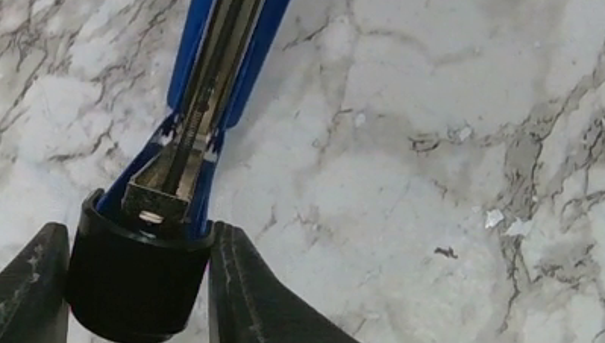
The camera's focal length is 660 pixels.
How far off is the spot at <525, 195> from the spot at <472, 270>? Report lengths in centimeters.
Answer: Around 4.2 centimeters
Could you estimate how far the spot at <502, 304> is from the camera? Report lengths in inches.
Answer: Around 11.0 inches
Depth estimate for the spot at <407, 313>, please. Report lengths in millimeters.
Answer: Around 269 millimeters
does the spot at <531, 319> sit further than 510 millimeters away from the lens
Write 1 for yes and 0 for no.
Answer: 0
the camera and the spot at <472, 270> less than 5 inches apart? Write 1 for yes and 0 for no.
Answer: 0
